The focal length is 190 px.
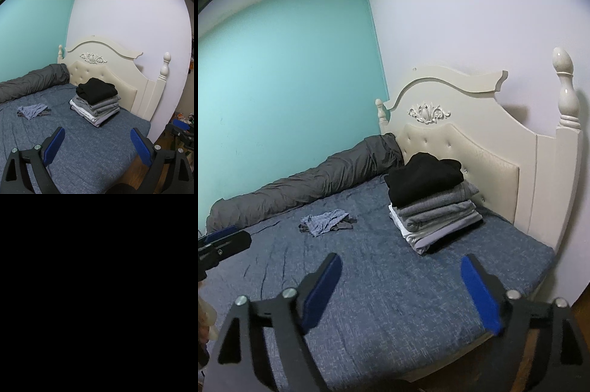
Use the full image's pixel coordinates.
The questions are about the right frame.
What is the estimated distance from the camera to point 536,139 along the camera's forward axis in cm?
38.7

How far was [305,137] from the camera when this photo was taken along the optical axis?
1.343 m

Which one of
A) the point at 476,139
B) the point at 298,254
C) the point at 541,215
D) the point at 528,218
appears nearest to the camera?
the point at 541,215

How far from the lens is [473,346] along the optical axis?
0.997 feet

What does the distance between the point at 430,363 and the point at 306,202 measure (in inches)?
47.29

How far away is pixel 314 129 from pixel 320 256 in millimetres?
1084

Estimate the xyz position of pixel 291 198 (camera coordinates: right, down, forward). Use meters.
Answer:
(-0.722, 0.009, 1.163)

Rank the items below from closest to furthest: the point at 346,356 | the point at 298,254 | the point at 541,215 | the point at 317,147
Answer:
the point at 346,356 → the point at 541,215 → the point at 298,254 → the point at 317,147

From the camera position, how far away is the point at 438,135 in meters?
0.830

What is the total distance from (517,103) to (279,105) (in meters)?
1.589

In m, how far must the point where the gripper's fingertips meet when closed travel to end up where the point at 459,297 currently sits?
0.363

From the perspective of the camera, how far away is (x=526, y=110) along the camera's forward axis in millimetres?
451

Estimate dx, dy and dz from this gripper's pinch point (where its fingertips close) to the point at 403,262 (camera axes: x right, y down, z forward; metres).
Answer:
(0.023, 0.168, 0.436)

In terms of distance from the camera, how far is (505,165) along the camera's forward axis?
52.0cm

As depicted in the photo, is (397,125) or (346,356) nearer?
(346,356)

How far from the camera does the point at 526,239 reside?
45.8 centimetres

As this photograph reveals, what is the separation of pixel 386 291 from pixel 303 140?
1343 mm

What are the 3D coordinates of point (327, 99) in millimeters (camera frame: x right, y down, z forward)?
(-550, -805, 1318)

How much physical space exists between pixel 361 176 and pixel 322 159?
440mm

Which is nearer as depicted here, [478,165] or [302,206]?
[478,165]

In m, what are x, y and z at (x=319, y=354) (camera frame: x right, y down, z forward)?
(-0.192, 0.388, 0.305)

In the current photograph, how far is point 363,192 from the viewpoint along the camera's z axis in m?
1.154

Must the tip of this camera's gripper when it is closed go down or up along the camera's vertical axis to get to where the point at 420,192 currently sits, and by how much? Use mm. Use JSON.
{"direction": "up", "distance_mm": 55}

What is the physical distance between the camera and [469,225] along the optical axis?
0.621 m

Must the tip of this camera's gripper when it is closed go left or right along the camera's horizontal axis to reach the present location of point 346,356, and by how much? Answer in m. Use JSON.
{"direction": "left", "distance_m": 0.122}

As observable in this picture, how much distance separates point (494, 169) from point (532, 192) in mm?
156

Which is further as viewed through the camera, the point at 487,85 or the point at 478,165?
the point at 478,165
